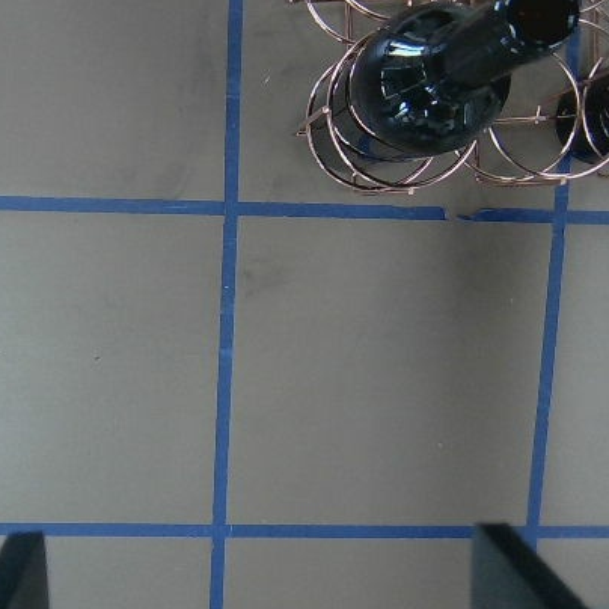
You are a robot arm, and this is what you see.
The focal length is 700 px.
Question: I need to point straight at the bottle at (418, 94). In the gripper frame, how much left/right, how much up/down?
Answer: Right 8.5cm; up 13.1cm

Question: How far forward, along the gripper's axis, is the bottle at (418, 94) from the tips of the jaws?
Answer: Roughly 16.8cm

